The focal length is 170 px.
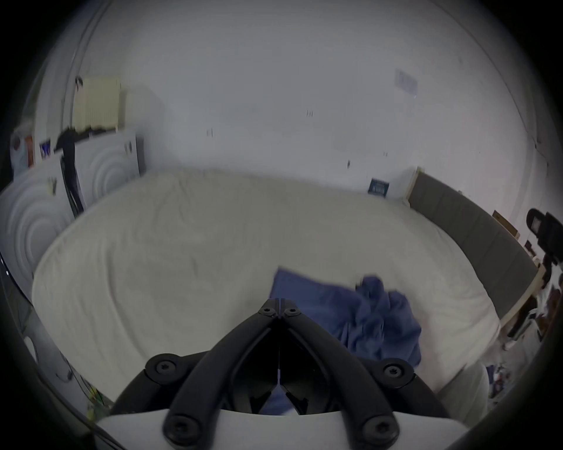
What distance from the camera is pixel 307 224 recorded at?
60.2 cm

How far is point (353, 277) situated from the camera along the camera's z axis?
412 millimetres

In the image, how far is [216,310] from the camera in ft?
0.928

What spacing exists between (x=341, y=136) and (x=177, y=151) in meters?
1.173

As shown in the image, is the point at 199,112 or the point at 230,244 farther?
the point at 199,112

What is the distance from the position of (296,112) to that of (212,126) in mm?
556

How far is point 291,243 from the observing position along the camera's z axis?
495 mm

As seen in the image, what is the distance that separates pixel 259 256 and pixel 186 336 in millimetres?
261

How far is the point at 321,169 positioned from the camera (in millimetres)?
1099

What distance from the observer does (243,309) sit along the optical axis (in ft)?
0.973

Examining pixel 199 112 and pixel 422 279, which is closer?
pixel 422 279

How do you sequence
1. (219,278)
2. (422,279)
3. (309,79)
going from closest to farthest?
1. (219,278)
2. (422,279)
3. (309,79)

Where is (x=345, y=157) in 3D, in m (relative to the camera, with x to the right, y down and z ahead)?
(0.443, -0.476, 1.046)

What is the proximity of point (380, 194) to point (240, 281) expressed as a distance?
4.178 feet

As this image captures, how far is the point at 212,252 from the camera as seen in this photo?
1.345 feet

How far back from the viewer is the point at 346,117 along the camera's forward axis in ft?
2.944

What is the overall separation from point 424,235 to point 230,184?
1.070 metres

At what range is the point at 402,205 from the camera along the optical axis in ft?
3.409

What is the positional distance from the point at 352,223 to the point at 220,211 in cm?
52.6

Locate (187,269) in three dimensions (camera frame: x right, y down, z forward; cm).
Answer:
(-22.3, 10.4, 34.6)

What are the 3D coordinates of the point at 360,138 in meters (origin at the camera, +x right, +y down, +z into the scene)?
(0.545, -0.604, 0.969)

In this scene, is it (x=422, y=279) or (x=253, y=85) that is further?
(x=253, y=85)

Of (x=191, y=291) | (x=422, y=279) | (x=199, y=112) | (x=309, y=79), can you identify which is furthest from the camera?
(x=199, y=112)
